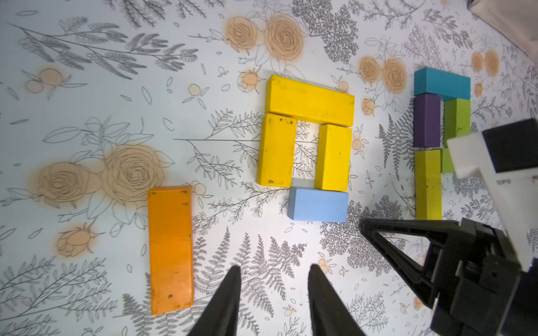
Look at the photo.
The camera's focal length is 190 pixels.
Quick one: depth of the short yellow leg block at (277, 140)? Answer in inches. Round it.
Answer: In camera coordinates, the short yellow leg block at (277, 140) has a depth of 7 inches.
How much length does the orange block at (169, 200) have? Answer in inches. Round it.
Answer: The span of the orange block at (169, 200) along its longest direction is 3 inches.
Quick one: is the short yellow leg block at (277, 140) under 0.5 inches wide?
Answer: no
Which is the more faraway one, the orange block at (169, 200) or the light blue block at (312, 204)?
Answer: Of the two, the orange block at (169, 200) and the light blue block at (312, 204), the farther is the light blue block.
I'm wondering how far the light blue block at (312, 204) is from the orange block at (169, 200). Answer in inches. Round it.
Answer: The direct distance between the orange block at (169, 200) and the light blue block at (312, 204) works out to 5 inches.
